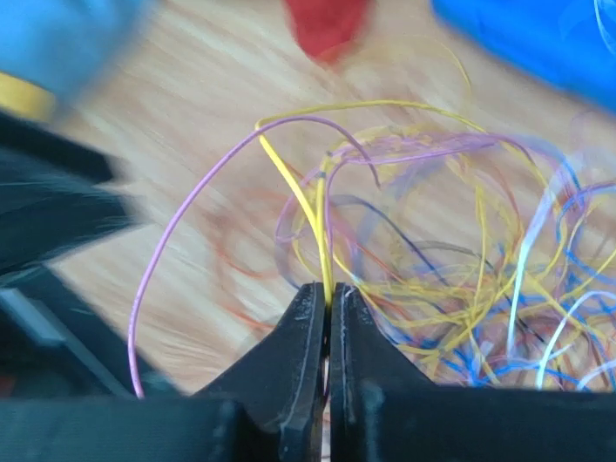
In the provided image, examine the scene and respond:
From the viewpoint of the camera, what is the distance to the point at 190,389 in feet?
1.360

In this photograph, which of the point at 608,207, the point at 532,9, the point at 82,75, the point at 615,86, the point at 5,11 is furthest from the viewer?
the point at 82,75

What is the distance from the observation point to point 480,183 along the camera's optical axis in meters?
0.395

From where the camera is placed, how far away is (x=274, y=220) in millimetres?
434

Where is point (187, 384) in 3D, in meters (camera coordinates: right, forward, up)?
(-0.088, 0.416, -0.113)

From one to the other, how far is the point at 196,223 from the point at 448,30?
0.824 ft

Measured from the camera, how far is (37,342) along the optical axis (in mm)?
457

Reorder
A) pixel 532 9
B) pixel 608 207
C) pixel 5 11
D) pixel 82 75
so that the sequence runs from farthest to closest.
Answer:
pixel 82 75, pixel 5 11, pixel 532 9, pixel 608 207

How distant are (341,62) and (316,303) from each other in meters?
0.368

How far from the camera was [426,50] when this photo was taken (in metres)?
0.439

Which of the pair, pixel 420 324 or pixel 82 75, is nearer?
pixel 420 324

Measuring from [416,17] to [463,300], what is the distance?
232 millimetres

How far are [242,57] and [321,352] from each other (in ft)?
1.409

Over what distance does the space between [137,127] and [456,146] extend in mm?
276

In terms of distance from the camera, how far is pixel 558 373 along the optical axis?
0.343m

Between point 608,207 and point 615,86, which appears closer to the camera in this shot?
point 615,86

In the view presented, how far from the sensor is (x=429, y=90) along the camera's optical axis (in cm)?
42.8

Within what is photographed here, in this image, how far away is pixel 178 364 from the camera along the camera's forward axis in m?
0.423

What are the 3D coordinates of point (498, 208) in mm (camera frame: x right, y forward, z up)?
(133, 386, 15)

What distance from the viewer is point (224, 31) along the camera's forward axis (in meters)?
0.503

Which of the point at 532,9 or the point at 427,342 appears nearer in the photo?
the point at 427,342

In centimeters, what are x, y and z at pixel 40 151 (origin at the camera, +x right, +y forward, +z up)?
(-12.3, 26.2, 3.7)
